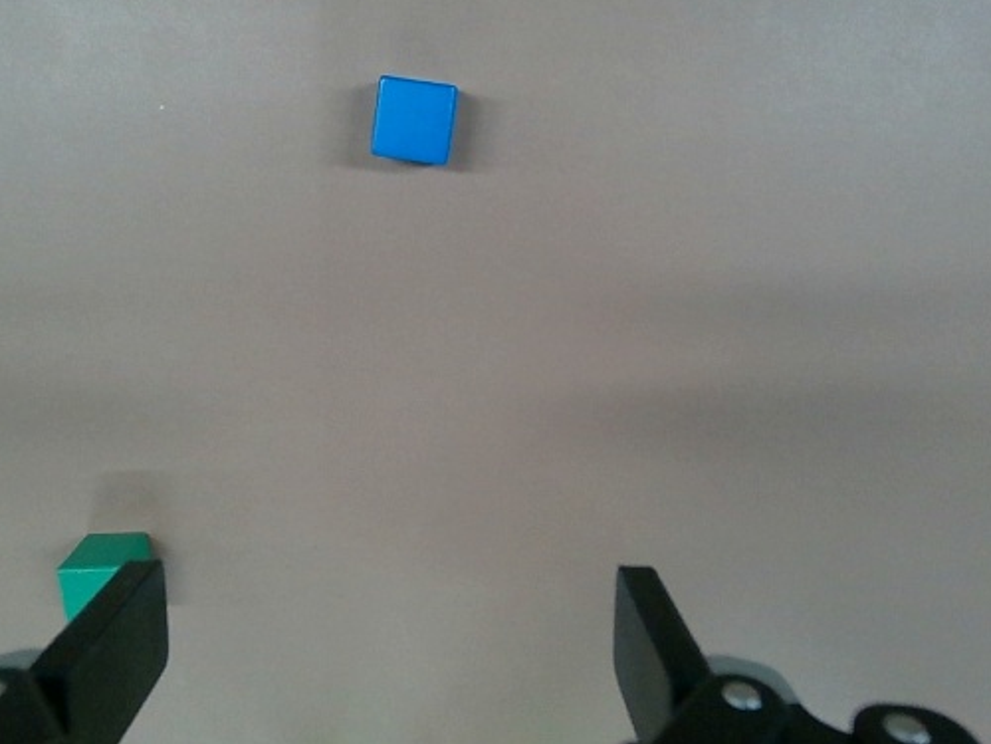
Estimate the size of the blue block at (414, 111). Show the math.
Physical size ~ 5.2 cm
Endpoints: (408, 161), (419, 79)
Size in the image = sqrt((419 - 408)**2 + (161 - 79)**2) = 83 px
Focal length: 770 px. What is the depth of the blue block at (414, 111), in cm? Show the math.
Distance = focal length * physical size / size in the image = 770 * 5.2 / 83 = 48.2 cm
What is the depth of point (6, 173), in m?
0.540
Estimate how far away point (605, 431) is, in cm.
58.7
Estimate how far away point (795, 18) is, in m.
0.515
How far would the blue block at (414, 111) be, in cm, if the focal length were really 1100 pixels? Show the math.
Distance = focal length * physical size / size in the image = 1100 * 5.2 / 83 = 68.9 cm
